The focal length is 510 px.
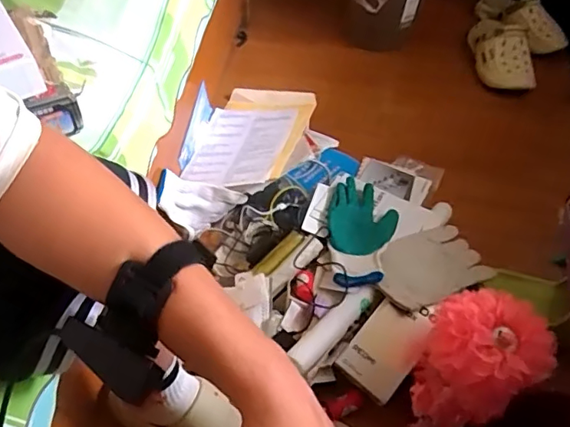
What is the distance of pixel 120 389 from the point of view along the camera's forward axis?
1.063 ft

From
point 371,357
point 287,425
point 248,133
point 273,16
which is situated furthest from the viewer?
point 273,16

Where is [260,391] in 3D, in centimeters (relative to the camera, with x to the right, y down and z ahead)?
(-1.5, 10.6, 30.7)

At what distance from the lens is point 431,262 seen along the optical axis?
91.4 cm

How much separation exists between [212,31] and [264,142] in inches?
16.37

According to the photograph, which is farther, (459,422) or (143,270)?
(459,422)

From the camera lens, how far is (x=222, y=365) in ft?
1.016

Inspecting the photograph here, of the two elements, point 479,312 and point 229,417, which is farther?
point 229,417

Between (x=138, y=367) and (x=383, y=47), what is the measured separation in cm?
126.3

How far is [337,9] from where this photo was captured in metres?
1.443

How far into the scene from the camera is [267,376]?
0.311m

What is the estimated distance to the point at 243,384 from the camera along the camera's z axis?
0.306 metres

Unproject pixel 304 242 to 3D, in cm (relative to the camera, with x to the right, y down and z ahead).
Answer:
(3.3, 5.2, 92.5)

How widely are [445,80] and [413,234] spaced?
585 mm

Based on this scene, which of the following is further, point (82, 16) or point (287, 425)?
point (82, 16)

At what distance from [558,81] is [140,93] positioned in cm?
118.7

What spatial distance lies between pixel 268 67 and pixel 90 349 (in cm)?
119.5

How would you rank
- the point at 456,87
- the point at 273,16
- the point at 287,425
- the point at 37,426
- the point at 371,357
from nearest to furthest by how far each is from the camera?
the point at 287,425 → the point at 37,426 → the point at 371,357 → the point at 456,87 → the point at 273,16

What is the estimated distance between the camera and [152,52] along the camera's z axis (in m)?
0.768

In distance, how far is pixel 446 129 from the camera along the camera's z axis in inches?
50.71

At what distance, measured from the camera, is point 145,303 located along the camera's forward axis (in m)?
0.309

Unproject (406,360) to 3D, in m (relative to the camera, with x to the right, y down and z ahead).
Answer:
(0.188, 0.229, 0.827)

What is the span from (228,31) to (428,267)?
85.5 centimetres
